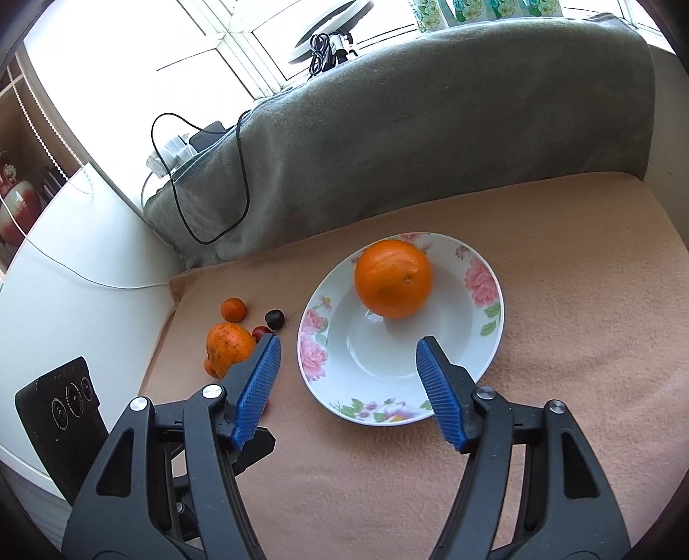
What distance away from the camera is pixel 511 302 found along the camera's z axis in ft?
0.62

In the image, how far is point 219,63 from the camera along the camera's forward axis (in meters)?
0.70

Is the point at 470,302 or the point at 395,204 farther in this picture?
the point at 395,204

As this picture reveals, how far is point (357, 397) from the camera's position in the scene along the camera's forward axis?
0.630ft

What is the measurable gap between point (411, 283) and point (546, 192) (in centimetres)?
19.5

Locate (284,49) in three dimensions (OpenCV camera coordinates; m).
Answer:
(-0.246, -0.885, 0.759)

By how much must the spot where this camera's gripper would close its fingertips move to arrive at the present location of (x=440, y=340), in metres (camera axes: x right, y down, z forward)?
(0.076, 0.019, 0.072)

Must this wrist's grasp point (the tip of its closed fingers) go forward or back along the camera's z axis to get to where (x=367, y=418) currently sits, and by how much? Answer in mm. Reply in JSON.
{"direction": "forward", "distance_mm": 39}

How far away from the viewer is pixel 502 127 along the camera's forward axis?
0.20 meters

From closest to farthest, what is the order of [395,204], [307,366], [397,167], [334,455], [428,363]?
[428,363]
[334,455]
[307,366]
[397,167]
[395,204]

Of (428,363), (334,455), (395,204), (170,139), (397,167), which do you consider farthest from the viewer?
(170,139)

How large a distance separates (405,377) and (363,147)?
215 millimetres

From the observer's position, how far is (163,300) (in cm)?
48.5

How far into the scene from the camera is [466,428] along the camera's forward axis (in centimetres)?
5.9

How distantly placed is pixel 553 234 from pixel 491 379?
5.99 inches

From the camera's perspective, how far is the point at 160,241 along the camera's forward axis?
0.49m

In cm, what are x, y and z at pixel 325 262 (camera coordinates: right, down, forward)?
(-2.6, -1.2, 34.0)

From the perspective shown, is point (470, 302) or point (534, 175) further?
point (534, 175)

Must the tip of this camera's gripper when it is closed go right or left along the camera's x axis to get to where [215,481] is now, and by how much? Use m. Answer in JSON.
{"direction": "left", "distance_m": 0.030}

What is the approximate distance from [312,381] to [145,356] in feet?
1.50

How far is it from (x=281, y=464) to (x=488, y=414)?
0.22 meters

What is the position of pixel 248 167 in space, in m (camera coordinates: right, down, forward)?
(-0.120, -0.129, 0.295)

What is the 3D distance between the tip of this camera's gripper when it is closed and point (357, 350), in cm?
11.4

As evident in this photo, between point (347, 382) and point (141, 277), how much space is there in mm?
501

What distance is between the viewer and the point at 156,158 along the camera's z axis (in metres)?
0.32

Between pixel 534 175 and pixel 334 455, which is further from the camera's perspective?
pixel 534 175

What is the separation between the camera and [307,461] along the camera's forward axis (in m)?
0.19
